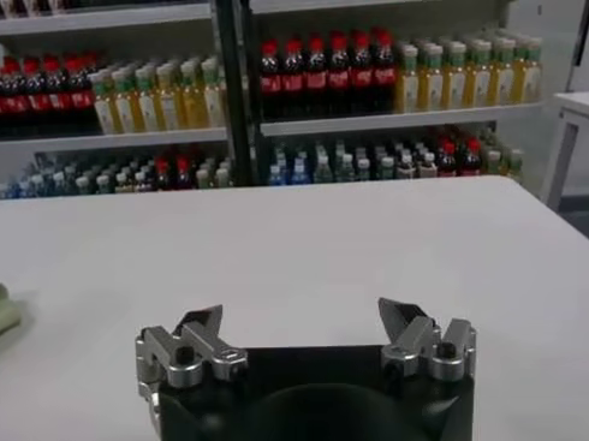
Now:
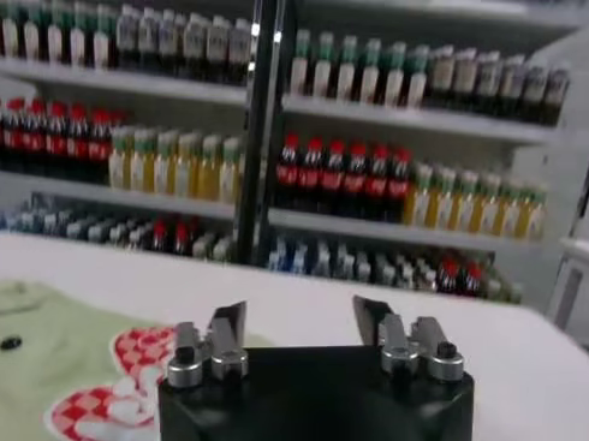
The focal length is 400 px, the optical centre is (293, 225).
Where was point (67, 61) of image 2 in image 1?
[22, 10]
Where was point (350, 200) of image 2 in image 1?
[338, 97]
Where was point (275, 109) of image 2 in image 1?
[244, 16]
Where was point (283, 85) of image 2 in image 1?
out of view
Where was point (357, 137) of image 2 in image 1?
[336, 28]
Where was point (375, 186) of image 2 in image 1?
[361, 78]
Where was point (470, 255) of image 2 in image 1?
[469, 129]
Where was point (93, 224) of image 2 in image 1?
[99, 172]
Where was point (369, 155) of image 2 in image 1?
[351, 45]
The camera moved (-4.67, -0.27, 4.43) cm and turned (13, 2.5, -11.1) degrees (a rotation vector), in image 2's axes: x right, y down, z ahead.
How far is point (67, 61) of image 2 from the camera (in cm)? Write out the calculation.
In image 1: (22, 10)
Lens distortion: small
Corrected for the turn = (22, 10) rotated by (-13, -2.5, 11.1) degrees = (60, 67)
Disparity in x = 60 - 67 = -7 px, too small to triangulate
Estimated depth ~ 126.5 cm
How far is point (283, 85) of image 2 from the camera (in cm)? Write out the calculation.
In image 1: out of view, so can't triangulate
Estimated depth ~ 118.5 cm
